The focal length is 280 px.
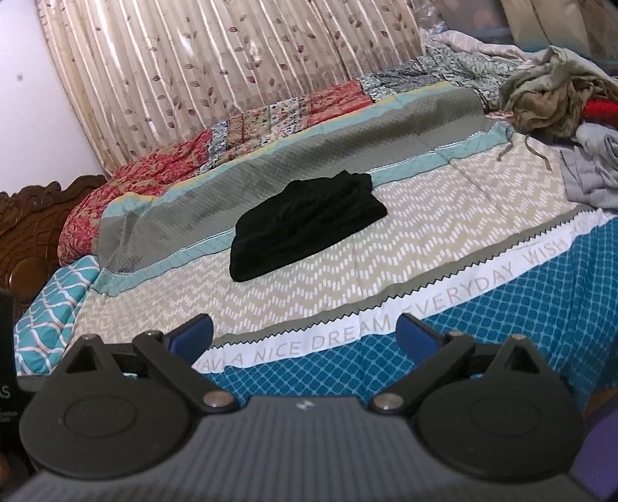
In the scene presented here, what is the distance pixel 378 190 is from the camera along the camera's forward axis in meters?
0.53

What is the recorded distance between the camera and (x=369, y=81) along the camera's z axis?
3.446ft

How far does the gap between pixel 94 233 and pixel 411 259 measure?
1041mm

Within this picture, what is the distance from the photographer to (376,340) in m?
0.28

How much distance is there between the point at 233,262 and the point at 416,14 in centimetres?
147.4

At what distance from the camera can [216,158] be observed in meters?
1.02

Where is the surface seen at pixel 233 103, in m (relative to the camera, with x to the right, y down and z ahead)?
(-0.357, -0.729, 1.293)

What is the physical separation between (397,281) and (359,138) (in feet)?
1.59

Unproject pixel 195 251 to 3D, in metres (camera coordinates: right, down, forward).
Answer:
(-0.271, 0.009, 0.685)

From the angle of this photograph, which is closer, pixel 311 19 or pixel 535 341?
pixel 535 341

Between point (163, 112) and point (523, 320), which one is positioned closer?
point (523, 320)

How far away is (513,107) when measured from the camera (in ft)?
1.44

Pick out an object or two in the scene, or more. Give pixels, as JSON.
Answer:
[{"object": "carved wooden headboard", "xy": [34, 216]}]

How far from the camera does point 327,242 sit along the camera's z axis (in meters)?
0.47

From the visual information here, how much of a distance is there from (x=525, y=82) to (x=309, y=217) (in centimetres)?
55.4

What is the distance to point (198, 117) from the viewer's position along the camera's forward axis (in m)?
1.31

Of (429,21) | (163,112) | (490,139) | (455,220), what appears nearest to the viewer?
(455,220)

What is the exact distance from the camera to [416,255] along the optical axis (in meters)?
0.34
